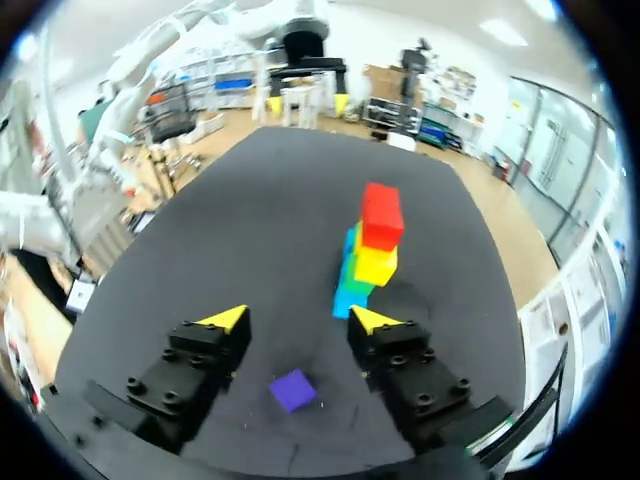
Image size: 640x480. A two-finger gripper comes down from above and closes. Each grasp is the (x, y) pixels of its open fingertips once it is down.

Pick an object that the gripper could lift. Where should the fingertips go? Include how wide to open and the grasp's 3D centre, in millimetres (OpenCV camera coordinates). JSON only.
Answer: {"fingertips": [[268, 403], [317, 377]], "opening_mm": 53, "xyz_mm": [-13, 146, 155]}

